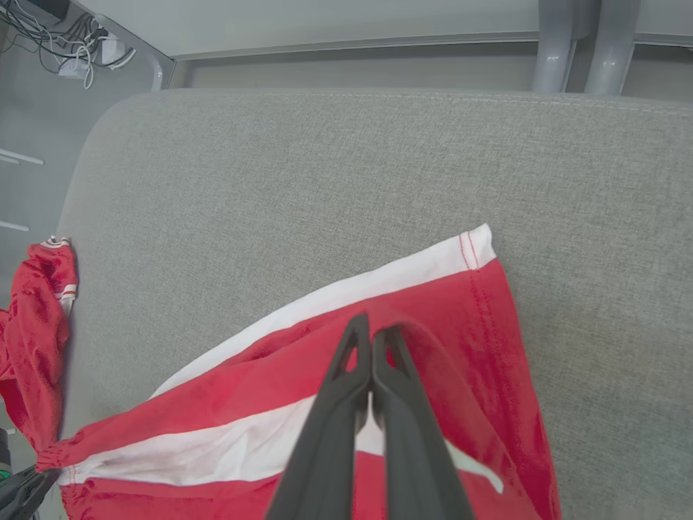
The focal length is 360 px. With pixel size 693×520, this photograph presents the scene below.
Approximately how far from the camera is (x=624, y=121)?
0.597ft

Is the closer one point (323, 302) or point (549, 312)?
point (549, 312)

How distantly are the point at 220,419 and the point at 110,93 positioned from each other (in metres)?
1.47

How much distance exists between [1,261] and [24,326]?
1.74m

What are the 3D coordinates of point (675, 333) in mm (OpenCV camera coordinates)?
(147, 32, 145)

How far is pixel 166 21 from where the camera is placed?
0.79 meters

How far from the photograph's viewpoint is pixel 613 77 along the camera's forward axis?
0.41 meters

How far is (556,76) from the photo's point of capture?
442 mm

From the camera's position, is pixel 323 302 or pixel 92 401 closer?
pixel 323 302

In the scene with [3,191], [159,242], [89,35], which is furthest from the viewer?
[3,191]

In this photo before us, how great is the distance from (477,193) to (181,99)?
0.34 m

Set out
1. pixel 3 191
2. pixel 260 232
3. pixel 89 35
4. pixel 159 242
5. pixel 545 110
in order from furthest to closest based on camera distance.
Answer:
pixel 3 191 → pixel 89 35 → pixel 159 242 → pixel 260 232 → pixel 545 110

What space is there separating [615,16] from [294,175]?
398 millimetres

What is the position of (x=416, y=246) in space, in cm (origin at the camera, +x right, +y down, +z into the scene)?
(4.2, -0.8, 21.5)

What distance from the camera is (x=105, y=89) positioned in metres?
1.31

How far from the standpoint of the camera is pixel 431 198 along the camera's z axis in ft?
0.72

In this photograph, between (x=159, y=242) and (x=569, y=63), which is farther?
(x=569, y=63)

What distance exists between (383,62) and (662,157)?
0.56 metres

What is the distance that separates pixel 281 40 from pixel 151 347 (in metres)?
0.65

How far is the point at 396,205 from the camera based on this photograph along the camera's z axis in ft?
0.76

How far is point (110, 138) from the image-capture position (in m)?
0.47

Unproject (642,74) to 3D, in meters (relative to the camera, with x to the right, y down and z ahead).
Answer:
(0.375, -0.236, 0.437)

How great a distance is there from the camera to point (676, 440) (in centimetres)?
13.5
